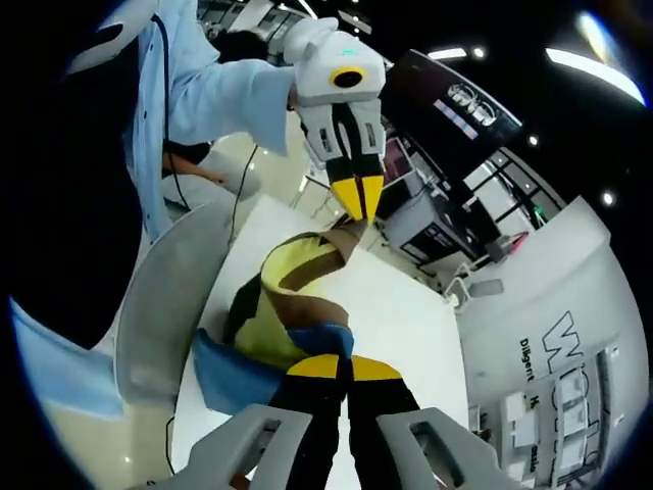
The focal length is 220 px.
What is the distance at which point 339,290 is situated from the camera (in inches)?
26.93

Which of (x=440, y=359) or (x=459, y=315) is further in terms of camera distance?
(x=459, y=315)

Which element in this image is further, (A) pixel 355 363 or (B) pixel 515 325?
(B) pixel 515 325

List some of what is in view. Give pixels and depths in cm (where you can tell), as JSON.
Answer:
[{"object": "garment", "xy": [281, 306]}, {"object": "bench", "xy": [408, 316], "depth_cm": 83.5}]

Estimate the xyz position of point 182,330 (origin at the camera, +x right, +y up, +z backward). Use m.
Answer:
(-0.333, -0.157, -0.346)

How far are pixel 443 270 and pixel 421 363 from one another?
6.800ft

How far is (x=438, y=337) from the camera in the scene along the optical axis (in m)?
0.90

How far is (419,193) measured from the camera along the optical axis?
2427 millimetres

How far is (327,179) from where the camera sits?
30.62 inches

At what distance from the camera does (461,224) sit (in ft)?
8.73

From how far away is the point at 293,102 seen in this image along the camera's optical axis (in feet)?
0.61

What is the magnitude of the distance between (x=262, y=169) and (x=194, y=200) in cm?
150.3

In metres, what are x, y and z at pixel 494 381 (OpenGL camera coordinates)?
(1.830, -1.485, -1.731)

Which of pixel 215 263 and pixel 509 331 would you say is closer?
pixel 215 263

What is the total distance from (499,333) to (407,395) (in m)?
2.84

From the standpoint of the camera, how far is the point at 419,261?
2.68 meters

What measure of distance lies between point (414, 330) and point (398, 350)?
0.16m

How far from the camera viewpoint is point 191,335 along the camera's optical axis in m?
0.36
